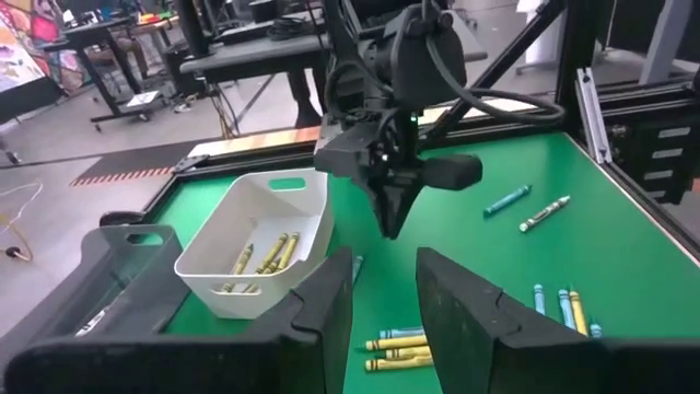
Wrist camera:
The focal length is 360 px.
Q: If a horizontal line sweeps up the photo from its bottom edge, which would it touch first, the yellow crayon at (409, 340) or the blue-green crayon at (523, 190)?
A: The yellow crayon
Q: If I slice the image with a vertical cut through the gripper, which piece, left or right, would not contain the yellow crayon at (409, 340)?
A: Left
Q: If the robot's leftward approach in the camera view was meant to end in line with the yellow crayon at (409, 340), which error did it make, stopped short or overshot?
A: Overshot
